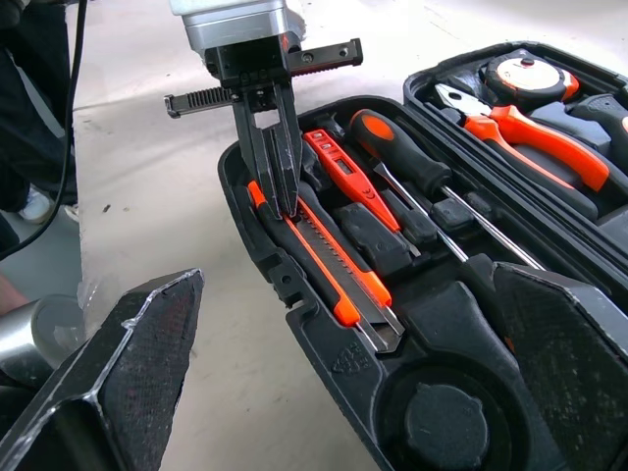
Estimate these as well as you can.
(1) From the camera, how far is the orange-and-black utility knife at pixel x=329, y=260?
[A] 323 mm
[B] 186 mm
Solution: B
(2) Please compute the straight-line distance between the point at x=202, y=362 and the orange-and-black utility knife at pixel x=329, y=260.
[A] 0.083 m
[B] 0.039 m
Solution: A
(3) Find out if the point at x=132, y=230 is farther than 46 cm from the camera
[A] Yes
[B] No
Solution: B
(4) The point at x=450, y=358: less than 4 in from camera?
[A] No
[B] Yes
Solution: A
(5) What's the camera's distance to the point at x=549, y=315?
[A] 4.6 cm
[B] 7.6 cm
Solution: B
